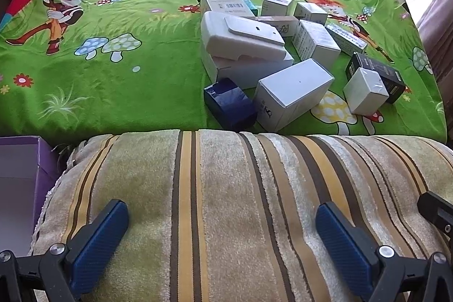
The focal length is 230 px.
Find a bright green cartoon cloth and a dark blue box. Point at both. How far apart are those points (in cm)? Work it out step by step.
Bright green cartoon cloth: pixel (88, 88), depth ≈ 22.3 cm
Dark blue box: pixel (230, 107), depth ≈ 19.5 cm
Difference across the image ≈ 16.4 cm
Depth difference = 22.3 - 19.5 = 2.8 cm
Straight-line distance = √(difference across the image² + depth difference²) = √(16.4² + 2.8²) = 16.6 cm
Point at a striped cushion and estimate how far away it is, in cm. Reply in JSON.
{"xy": [226, 230], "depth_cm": 10.0}
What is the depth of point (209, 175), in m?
0.12
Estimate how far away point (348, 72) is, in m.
0.27
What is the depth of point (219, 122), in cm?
20.9
